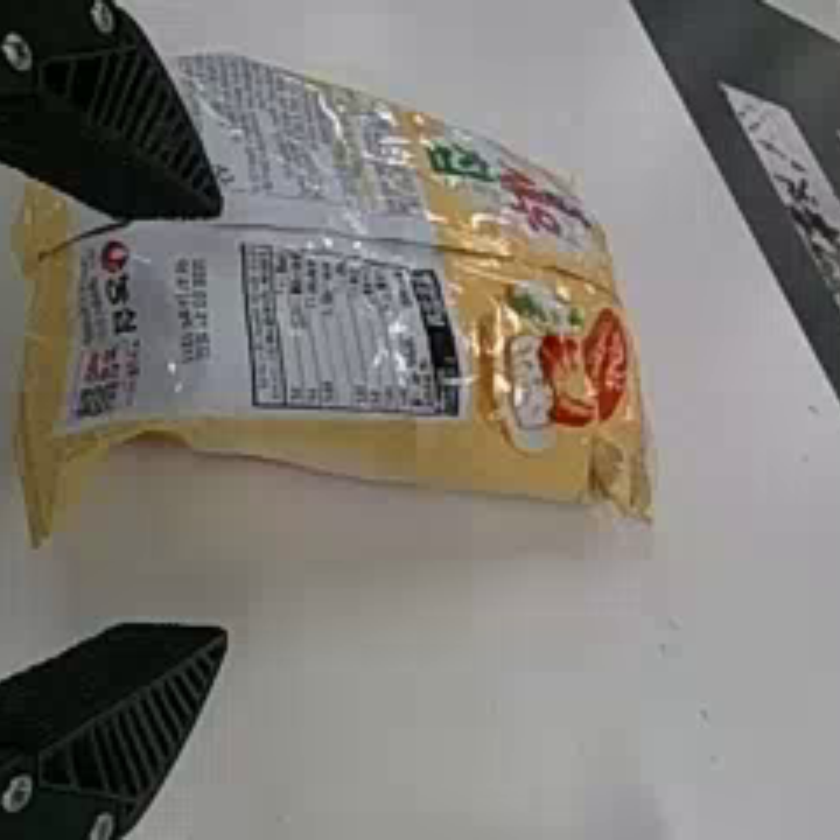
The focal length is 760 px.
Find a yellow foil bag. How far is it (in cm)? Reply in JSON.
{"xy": [369, 330], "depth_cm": 23.0}
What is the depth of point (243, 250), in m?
0.224
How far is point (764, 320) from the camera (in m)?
0.484
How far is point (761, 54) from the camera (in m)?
3.089
